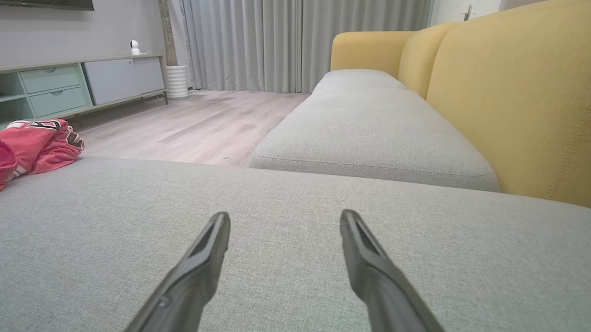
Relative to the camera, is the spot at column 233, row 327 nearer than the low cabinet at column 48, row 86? Yes
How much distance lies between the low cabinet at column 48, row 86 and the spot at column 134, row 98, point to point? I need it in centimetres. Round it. 79 centimetres
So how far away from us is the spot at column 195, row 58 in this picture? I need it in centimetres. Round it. 388 centimetres
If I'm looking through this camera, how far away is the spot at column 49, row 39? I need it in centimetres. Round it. 207 centimetres
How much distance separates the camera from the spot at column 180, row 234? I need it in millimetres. 272 millimetres
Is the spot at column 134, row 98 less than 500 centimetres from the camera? Yes
